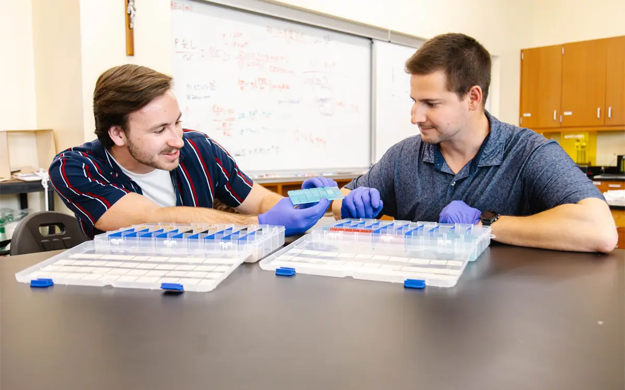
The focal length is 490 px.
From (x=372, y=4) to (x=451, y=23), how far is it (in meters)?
1.08

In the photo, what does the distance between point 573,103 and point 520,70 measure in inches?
27.7

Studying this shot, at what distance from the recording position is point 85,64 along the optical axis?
7.68 feet

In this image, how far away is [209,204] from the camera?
173 centimetres

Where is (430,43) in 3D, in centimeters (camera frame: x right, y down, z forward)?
(36, -47, 153)

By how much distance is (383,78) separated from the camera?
4.00 metres

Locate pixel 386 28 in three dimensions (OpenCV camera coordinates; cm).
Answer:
(59, -132, 392)

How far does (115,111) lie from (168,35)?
51.1 inches

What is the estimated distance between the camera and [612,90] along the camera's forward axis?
458cm

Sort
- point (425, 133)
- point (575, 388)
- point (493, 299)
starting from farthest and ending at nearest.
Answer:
point (425, 133), point (493, 299), point (575, 388)

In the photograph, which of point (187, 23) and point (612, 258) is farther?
point (187, 23)

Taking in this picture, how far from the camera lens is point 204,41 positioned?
9.52 ft

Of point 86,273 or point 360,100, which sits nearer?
point 86,273

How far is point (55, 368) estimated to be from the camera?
0.51 metres

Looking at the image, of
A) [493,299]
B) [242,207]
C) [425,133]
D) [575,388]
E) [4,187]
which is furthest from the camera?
[4,187]

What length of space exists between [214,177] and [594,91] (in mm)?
4290

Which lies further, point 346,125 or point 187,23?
point 346,125

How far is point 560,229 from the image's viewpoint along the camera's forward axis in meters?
1.09

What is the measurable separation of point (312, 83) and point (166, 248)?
275 cm

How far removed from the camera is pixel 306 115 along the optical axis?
352 centimetres

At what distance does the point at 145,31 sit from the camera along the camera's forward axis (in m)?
2.53

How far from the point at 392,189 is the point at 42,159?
78.2 inches

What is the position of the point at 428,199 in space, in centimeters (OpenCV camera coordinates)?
(37, 1, 157)
